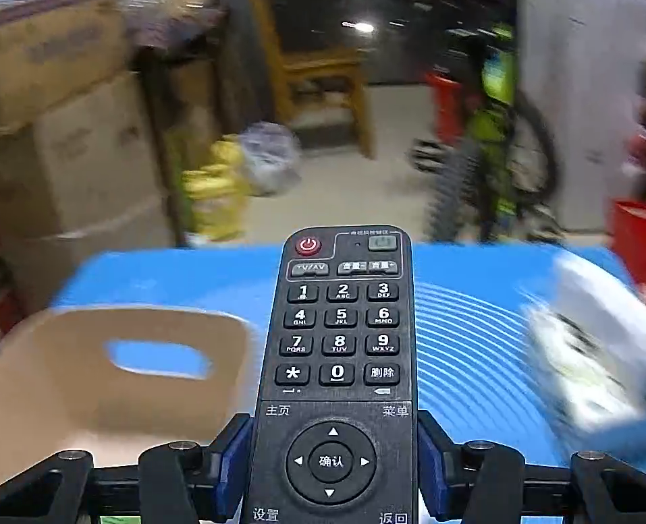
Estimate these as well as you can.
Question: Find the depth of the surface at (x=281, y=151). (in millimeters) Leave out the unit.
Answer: 1842

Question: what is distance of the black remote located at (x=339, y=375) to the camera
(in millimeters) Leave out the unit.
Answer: 126

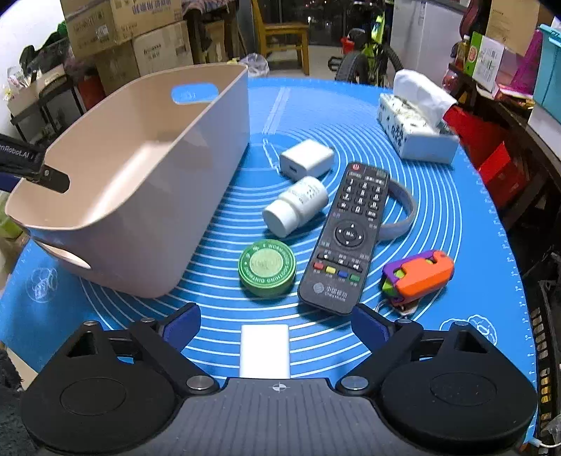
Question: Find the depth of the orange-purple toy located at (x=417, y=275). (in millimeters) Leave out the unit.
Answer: 192

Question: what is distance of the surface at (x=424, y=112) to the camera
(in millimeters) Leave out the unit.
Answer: 291

